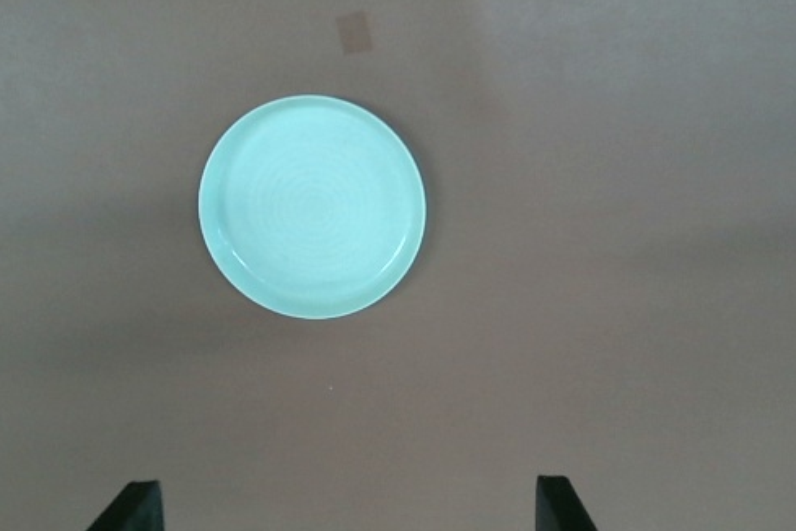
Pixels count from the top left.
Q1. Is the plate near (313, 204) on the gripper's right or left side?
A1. The plate near (313, 204)? left.

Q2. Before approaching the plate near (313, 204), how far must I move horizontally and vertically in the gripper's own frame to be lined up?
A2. It's 56 mm to the left and 69 mm up in the gripper's frame.

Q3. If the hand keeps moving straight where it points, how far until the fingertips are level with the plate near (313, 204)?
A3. 370 mm from the fingertips.

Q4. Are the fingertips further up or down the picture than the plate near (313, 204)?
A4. The fingertips are further down in the picture.

